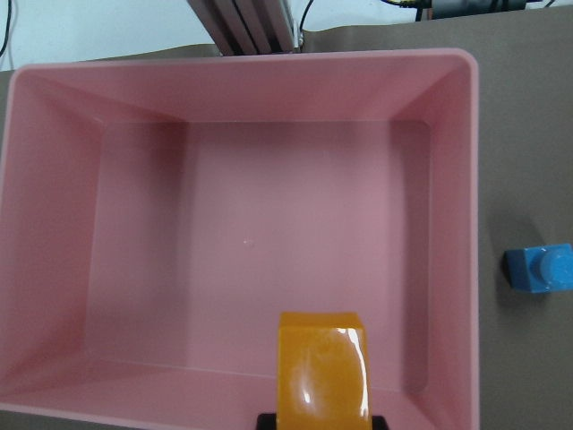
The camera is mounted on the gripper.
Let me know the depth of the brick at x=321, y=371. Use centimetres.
14.3 centimetres
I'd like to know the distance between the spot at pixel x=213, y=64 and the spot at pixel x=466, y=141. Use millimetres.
170 millimetres
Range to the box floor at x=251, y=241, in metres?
0.358 metres
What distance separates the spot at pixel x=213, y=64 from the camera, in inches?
10.9 inches
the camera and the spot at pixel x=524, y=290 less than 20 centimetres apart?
No
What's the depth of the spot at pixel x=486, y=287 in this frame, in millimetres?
326 millimetres
